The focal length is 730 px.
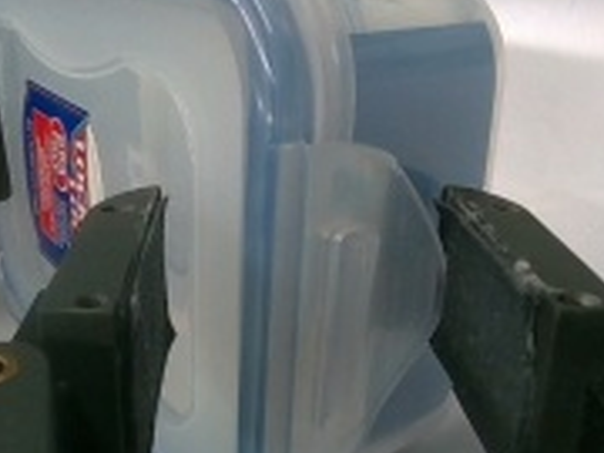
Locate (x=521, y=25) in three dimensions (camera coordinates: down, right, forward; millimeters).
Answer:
(-50, 55, 185)

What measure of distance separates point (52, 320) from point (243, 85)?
3.4 centimetres

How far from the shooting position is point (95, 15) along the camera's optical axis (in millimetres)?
118

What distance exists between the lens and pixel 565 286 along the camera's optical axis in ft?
0.25

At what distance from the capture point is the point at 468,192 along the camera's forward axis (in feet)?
0.33

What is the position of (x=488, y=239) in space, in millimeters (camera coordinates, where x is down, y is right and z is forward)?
(2, 22, 89)

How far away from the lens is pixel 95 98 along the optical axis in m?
0.13

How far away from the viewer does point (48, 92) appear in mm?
149

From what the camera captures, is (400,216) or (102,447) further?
(400,216)

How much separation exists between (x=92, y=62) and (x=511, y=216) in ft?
0.24

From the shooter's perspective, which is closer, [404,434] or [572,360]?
[572,360]

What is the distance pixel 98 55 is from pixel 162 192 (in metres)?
0.03

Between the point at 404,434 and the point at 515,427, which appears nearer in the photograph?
the point at 515,427

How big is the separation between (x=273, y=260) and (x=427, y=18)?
0.04m

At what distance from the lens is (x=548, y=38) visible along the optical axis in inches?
6.98

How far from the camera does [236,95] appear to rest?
0.282 ft

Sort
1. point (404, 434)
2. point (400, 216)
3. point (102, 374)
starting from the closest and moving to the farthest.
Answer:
point (102, 374)
point (400, 216)
point (404, 434)

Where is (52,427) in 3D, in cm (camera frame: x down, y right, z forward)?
(1.7, -2.1, 5.9)

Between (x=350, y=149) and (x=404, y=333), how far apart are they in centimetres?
3.0

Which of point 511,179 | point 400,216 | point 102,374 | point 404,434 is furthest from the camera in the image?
point 511,179

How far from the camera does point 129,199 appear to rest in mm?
95

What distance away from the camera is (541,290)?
0.250 feet
